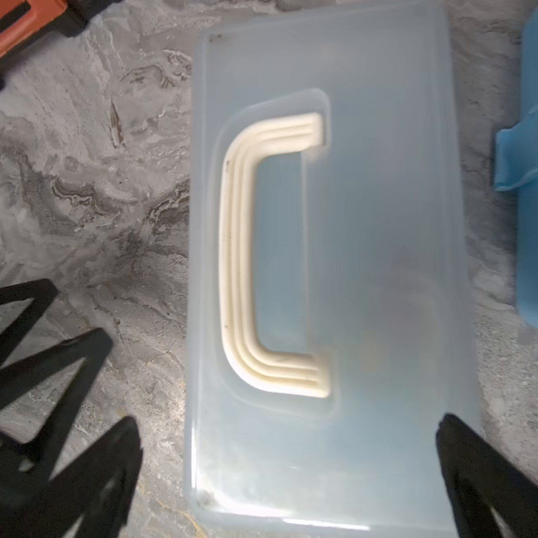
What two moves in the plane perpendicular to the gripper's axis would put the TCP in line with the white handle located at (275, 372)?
0.011 m left / 0.036 m down

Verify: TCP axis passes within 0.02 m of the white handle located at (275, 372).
no

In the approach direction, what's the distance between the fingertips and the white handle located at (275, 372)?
roughly 0.062 m

